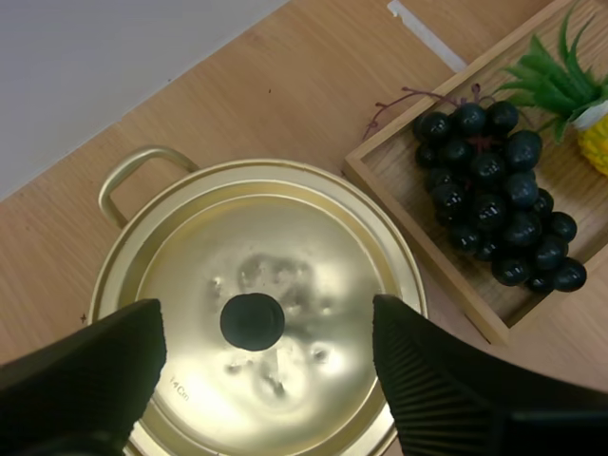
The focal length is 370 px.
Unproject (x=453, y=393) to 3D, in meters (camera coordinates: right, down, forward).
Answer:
(0.025, 0.029, 0.064)

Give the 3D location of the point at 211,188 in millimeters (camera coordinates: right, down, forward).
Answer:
(-55, -21, 203)

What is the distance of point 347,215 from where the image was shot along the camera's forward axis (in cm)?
20.1

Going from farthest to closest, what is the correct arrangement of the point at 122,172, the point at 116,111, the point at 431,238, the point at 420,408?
the point at 116,111
the point at 431,238
the point at 122,172
the point at 420,408

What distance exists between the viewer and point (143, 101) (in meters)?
0.30

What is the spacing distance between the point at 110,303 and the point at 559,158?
310 millimetres

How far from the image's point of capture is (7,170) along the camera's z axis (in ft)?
0.88

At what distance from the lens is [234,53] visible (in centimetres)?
30.8

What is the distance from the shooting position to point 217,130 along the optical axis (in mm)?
294

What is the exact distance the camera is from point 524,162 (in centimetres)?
21.6

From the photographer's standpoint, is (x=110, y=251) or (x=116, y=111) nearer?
(x=110, y=251)

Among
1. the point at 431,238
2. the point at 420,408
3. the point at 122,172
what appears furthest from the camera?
the point at 431,238

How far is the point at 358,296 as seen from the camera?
0.19 m

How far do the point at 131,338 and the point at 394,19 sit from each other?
318 millimetres

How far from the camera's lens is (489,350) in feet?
0.82

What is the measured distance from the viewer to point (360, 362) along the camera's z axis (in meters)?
0.18

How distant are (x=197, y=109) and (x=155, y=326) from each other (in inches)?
8.89

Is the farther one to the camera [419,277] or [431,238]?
[431,238]

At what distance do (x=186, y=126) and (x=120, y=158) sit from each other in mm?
58

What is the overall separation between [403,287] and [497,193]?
0.270 feet

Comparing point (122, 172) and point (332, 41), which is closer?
point (122, 172)

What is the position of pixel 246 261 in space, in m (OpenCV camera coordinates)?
(-0.034, 0.018, 0.194)

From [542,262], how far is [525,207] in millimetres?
33
